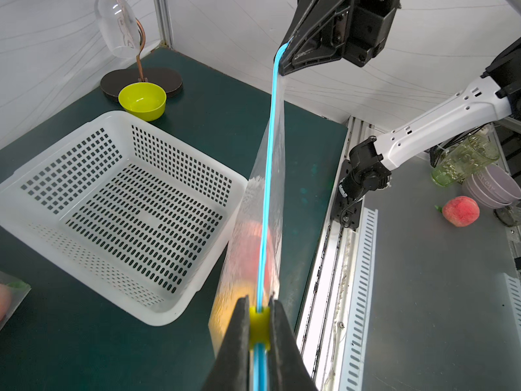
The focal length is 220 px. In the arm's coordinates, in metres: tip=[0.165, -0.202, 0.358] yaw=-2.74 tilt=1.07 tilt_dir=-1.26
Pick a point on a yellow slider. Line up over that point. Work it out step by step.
Yellow slider: at (259, 326)
Where the gripper would land: (263, 313)
Gap right in the image ≈ -0.003 m
Gap up in the image ≈ -0.005 m
Image right, in the arm's axes = (cos(yaw), sin(yaw)) = (cos(-2.74), sin(-2.74)) = (-0.920, -0.391)
Image up, in the arm's axes = (-sin(yaw), cos(yaw)) = (0.391, -0.920)
Move = gap right · image right + gap up · image up = -0.003 · (-0.920, -0.391) + (-0.005) · (0.391, -0.920) = (0.001, 0.006) m
New position = tip + move = (0.165, -0.202) + (0.001, 0.006) = (0.166, -0.196) m
Length of the move = √(0.001² + 0.006²) = 0.006 m
Lined up already (within 0.02 m)? 0.006 < 0.02, so yes
